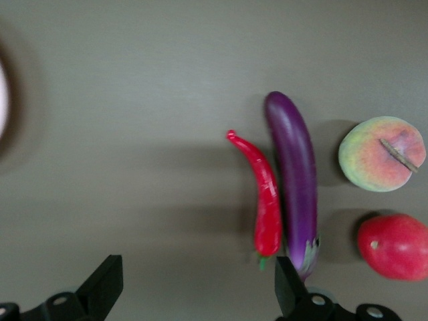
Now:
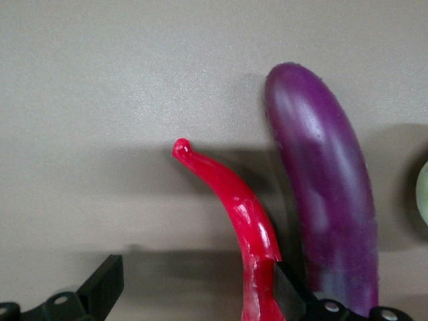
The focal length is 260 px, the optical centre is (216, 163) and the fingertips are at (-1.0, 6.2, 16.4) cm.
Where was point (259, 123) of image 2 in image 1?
[262, 119]
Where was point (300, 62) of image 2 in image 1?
[282, 89]
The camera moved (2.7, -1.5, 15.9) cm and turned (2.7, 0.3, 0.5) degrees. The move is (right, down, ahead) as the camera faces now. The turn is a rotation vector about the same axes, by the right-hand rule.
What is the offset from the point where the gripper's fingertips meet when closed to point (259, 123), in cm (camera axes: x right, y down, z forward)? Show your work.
Same point in image 1: (262, 119)
Lens distortion: small
Without the rotation = (262, 119) rotated by (-2.7, -0.3, -0.5) degrees = (260, 131)
Shift in y = 131 - 123 = 8 px, too small to triangulate
Depth ≈ 15.7 cm
Right of the camera = (x - centre x) * depth / focal length = (259 - 216) * 15.7 / 260 = 2.6 cm
Down from the camera = (y - centre y) * depth / focal length = (123 - 163) * 15.7 / 260 = -2.4 cm
From the fingertips = (right, down, depth) - fingertips = (2.6, -2.4, 15.7) - (-1.0, 6.2, 16.4) = (3.6, -8.6, -0.7) cm
Between the fingers? no
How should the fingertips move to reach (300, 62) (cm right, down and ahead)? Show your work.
Same point in image 1: (282, 89)
Lens distortion: small
Without the rotation = (282, 89) rotated by (-2.7, -0.3, -0.5) degrees = (279, 102)
Shift in y = 102 - 62 = 40 px
Pixels from centre = 102 - 163 = -61 px
Depth = (focal length * move down - pixels from centre * move ahead) / shift = (260 * (-1.5) - (-61) * 15.9) / 40 = (-390 - (-969.9)) / 40 = 579.9 / 40 = 14.5 cm
Right of the camera = (x - centre x) * depth / focal length = (300 - 216) * 14.5 / 260 = 4.7 cm
Down from the camera = (y - centre y) * depth / focal length = (62 - 163) * 14.5 / 260 = -5.6 cm
From the fingertips = (right, down, depth) - fingertips = (4.7, -5.6, 14.5) - (-1.0, 6.2, 16.4) = (5.7, -11.8, -1.9) cm
Between the fingers? no
